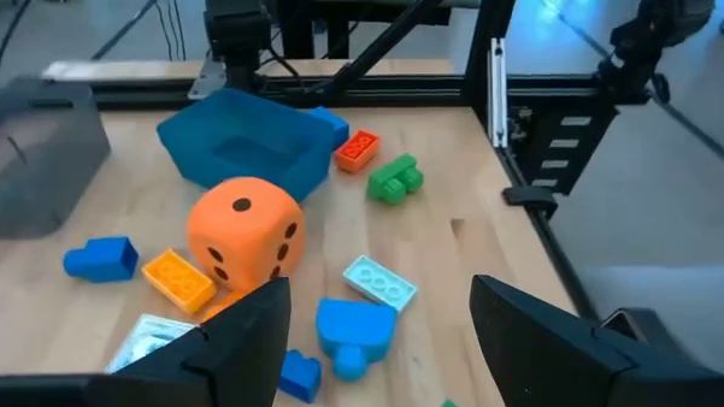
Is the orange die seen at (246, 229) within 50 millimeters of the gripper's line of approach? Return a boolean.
False
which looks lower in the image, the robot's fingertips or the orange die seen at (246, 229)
The robot's fingertips
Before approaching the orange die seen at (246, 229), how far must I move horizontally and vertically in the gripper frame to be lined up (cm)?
8.9 to the left; 6.0 down
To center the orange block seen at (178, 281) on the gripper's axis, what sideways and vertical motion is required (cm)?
15.9 to the left; 11.7 down
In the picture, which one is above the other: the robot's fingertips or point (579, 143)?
Point (579, 143)
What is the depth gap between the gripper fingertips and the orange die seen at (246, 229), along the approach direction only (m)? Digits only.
0.200
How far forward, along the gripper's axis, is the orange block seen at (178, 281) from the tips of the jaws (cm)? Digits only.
21.7
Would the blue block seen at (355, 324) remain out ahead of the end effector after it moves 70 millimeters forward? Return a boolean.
True
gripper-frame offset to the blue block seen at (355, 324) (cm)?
0.1 to the right; 12.9 down; 16.9 forward
